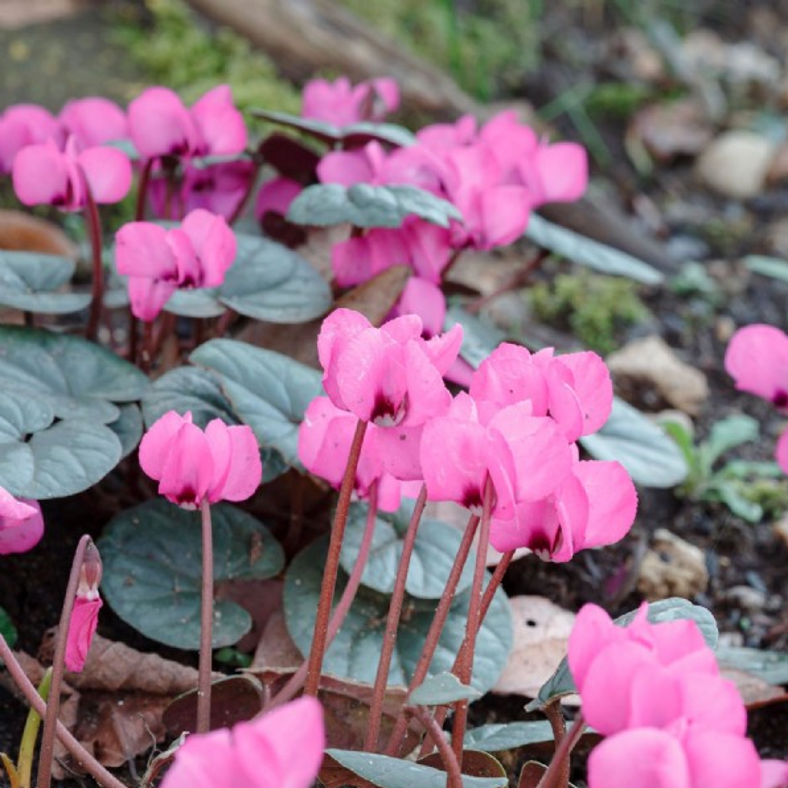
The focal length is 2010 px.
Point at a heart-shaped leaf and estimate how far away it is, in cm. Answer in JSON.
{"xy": [410, 631], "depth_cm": 31.3}
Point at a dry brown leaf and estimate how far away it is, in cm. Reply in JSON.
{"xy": [534, 644], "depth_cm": 33.3}
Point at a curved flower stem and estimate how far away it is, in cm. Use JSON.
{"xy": [332, 563], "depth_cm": 25.8}
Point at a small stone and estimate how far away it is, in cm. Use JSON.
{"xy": [657, 374], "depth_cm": 43.8}
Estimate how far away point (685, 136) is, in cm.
58.3
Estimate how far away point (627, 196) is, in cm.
54.7
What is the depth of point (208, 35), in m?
0.511
